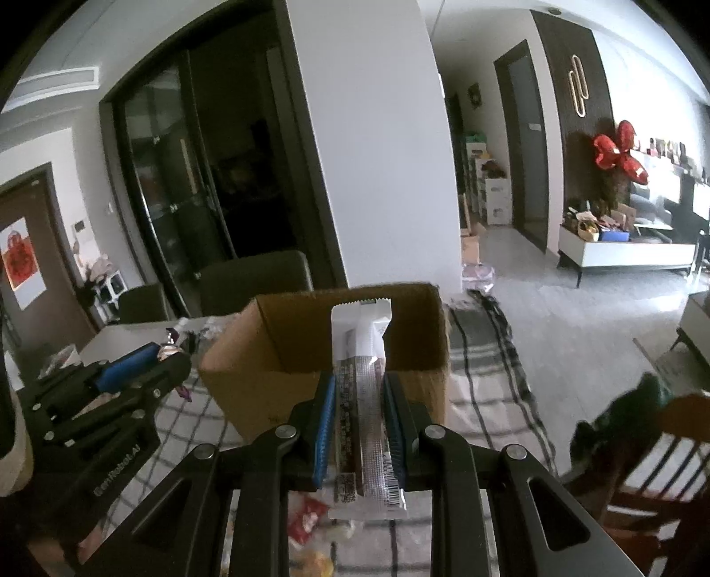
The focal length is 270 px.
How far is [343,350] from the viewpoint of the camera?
5.02 inches

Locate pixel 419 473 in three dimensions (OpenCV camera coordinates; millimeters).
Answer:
(16, 44, 62)

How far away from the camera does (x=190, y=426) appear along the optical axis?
346 mm

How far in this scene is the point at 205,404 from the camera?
386 mm

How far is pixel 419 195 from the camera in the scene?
3.746 ft

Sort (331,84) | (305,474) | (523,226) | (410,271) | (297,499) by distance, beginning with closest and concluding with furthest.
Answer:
(305,474), (297,499), (331,84), (410,271), (523,226)

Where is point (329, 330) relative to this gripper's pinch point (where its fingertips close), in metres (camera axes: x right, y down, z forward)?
(-0.039, -0.005, 0.214)

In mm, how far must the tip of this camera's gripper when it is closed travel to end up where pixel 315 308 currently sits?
212

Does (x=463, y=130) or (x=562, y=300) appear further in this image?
(x=463, y=130)

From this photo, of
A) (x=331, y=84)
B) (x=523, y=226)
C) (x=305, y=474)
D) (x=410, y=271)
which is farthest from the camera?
(x=523, y=226)

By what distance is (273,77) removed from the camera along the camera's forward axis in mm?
1007

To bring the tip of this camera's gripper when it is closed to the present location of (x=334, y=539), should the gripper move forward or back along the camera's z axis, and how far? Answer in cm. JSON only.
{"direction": "forward", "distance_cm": 6.5}

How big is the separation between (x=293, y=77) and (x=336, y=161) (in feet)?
1.554

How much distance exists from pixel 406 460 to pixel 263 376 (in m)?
0.161

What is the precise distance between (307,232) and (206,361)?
1.317 m

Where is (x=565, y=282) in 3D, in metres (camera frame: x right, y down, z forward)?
(1.614, -0.187, 1.704)

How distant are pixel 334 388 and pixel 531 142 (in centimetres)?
309.1

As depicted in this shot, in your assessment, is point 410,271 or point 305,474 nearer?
point 305,474

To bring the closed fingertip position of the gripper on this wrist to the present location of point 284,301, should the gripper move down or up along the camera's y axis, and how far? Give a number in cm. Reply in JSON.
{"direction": "up", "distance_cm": 4.2}

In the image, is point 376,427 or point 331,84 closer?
point 376,427

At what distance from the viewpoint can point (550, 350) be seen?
4.005 ft

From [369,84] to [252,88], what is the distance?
68.8 cm

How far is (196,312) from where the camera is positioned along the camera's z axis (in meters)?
1.844

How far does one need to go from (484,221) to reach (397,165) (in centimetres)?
243.1

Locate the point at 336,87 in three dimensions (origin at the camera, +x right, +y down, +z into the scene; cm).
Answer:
(-10.1, -94.4, 90.3)

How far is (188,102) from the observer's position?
101.3 centimetres

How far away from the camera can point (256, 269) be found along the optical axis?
657mm
